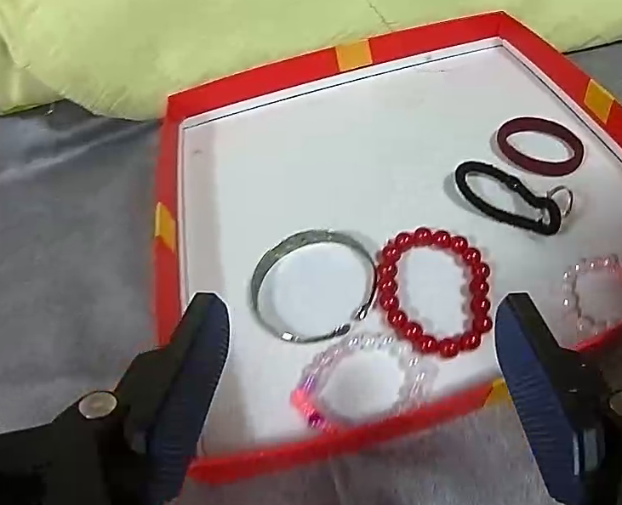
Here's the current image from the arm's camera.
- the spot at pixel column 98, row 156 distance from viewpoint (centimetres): 39
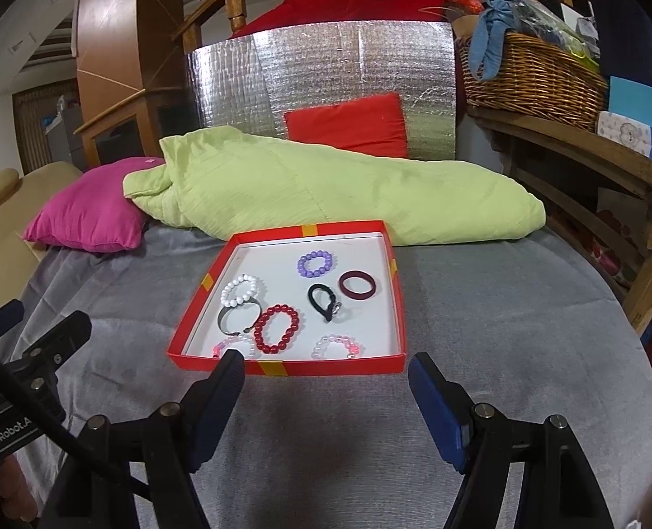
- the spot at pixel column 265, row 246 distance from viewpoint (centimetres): 48
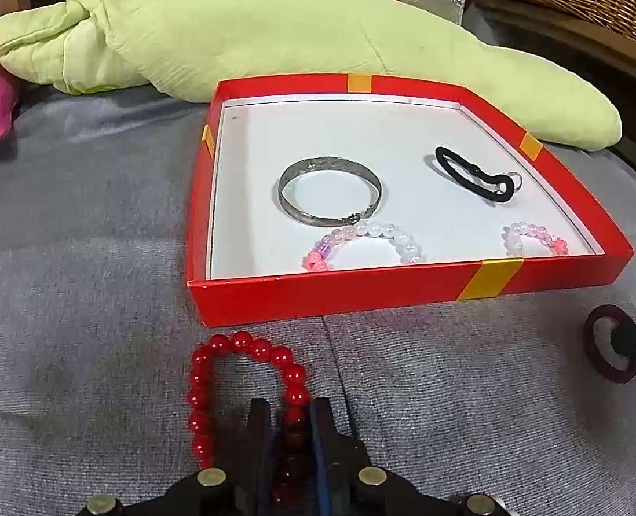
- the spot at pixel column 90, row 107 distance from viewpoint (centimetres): 33
